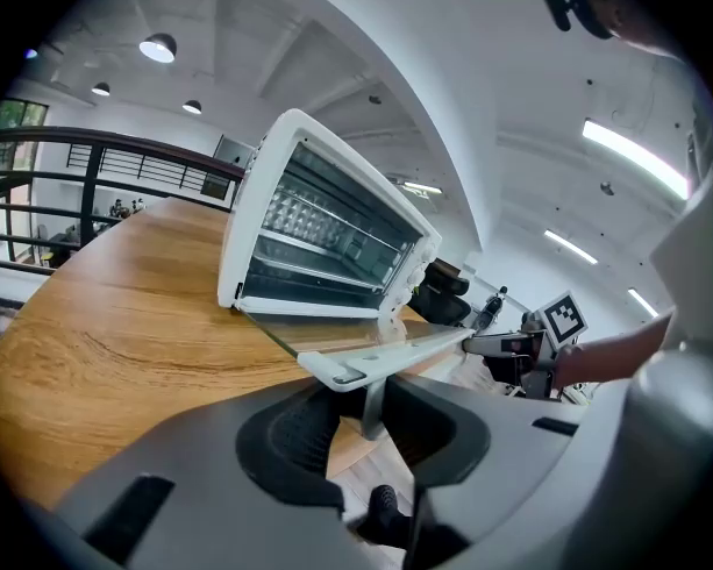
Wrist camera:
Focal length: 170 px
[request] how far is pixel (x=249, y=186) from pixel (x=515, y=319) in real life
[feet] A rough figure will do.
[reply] It's about 18 feet.
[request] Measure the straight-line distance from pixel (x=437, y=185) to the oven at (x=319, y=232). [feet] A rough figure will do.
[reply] Looks like 17 feet.
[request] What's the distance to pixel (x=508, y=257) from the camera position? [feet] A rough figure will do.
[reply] 12 feet.
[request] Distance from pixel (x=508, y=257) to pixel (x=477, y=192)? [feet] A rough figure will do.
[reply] I'd say 8 feet.
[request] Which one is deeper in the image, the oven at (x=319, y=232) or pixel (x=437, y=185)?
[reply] Pixel (x=437, y=185) is farther.
